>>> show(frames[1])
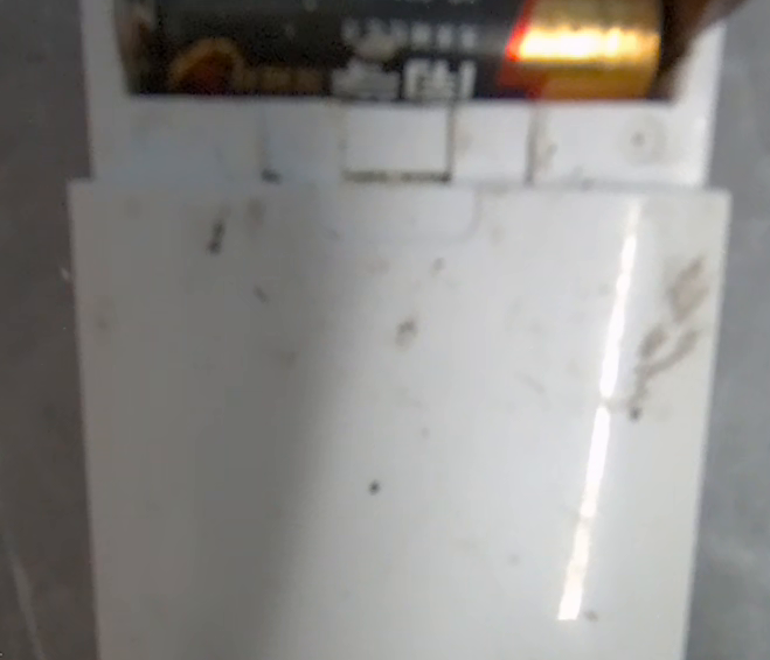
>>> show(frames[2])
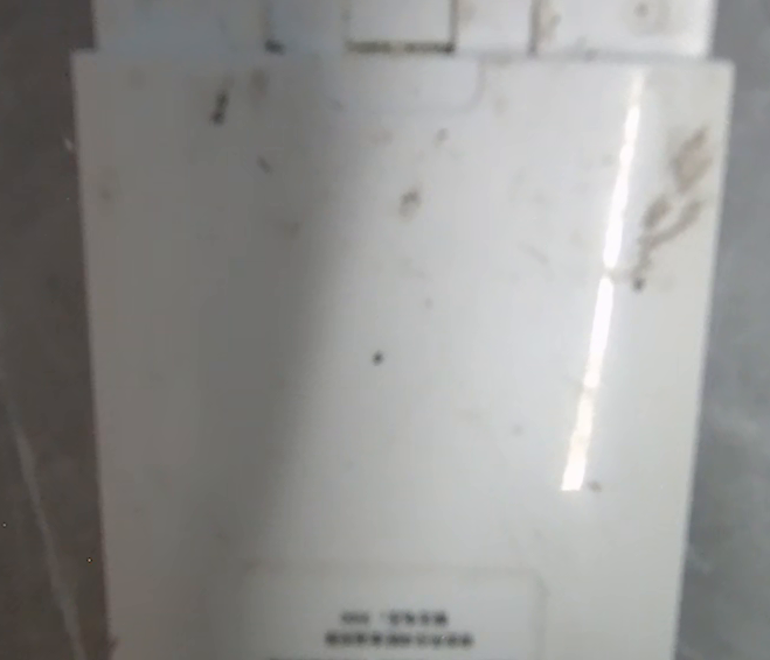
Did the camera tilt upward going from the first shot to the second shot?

no

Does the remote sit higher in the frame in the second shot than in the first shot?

yes

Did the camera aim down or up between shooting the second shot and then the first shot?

up

